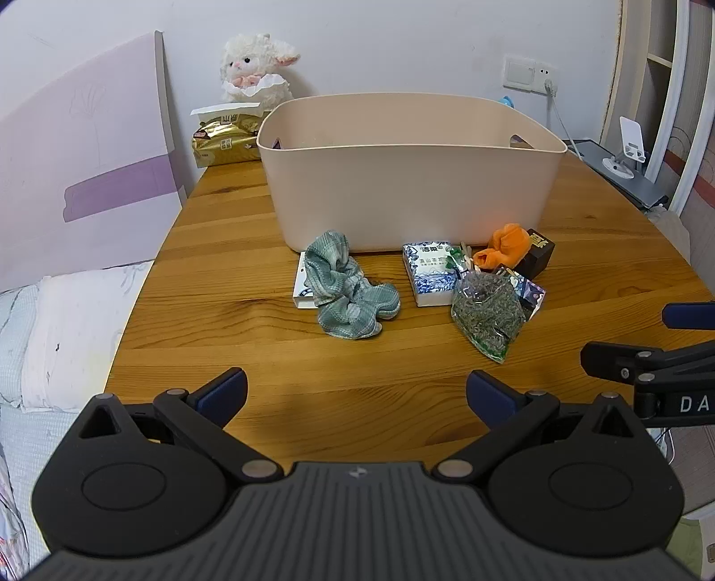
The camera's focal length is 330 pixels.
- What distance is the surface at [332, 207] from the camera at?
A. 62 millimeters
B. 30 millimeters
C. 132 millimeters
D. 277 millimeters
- D.
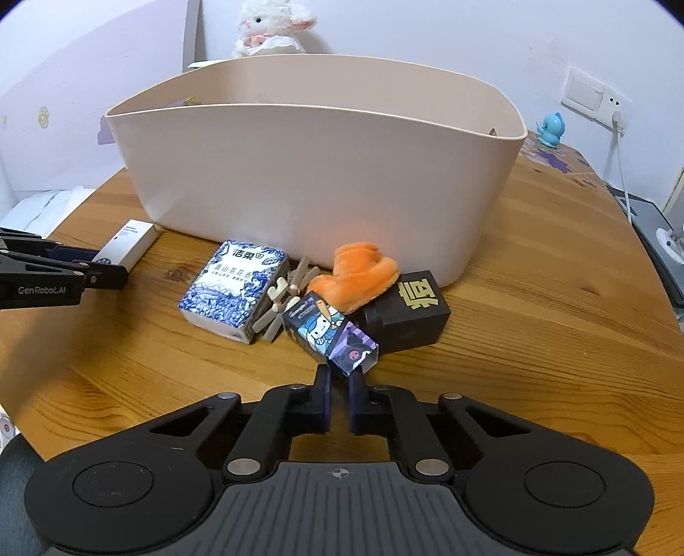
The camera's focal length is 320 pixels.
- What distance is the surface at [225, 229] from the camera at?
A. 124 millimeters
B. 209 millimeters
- B.
